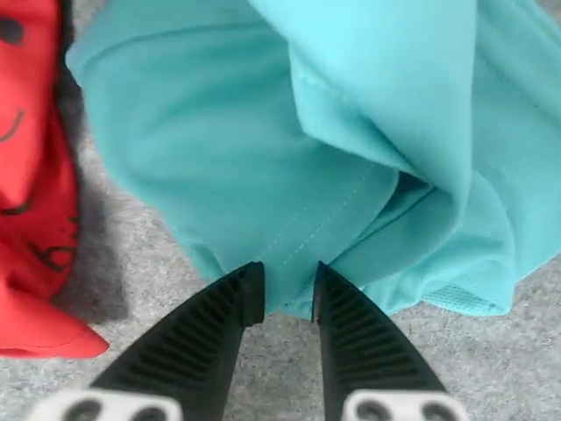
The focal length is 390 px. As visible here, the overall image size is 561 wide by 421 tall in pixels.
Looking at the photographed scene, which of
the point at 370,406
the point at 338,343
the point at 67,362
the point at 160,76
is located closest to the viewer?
the point at 370,406

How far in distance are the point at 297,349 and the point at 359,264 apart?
6.4 centimetres

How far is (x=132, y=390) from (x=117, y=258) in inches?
4.04

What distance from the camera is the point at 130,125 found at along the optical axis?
0.440ft

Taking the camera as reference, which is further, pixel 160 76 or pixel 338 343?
pixel 160 76

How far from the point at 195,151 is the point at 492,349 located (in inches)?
6.03

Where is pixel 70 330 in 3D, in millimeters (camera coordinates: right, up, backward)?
(-84, -46, -153)

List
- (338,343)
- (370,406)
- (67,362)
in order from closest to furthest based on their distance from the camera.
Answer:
(370,406) < (338,343) < (67,362)

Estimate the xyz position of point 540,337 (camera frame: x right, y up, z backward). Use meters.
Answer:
(0.110, -0.055, -0.173)

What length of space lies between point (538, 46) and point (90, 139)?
16.2 centimetres

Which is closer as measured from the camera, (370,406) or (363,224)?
(370,406)

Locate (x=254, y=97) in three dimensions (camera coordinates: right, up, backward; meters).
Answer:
(-0.012, 0.038, -0.133)

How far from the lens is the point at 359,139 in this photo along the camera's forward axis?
0.386 ft

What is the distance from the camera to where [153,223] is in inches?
6.46

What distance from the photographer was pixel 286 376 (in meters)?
0.184

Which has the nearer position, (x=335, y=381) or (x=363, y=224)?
(x=335, y=381)

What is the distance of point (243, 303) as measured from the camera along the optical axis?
11.7 cm

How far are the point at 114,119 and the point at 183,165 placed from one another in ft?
0.090

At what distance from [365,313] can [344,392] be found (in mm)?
28

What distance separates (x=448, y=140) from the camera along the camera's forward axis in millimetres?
115

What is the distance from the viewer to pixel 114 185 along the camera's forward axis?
6.24 inches

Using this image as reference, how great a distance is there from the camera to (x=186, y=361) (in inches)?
3.46

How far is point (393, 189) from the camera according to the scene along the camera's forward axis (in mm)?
133
